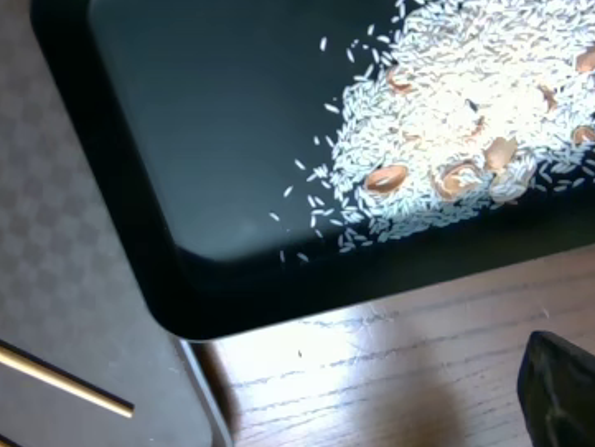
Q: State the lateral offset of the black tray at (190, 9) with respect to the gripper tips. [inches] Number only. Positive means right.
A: -1.2
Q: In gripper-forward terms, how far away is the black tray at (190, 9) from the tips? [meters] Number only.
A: 0.198
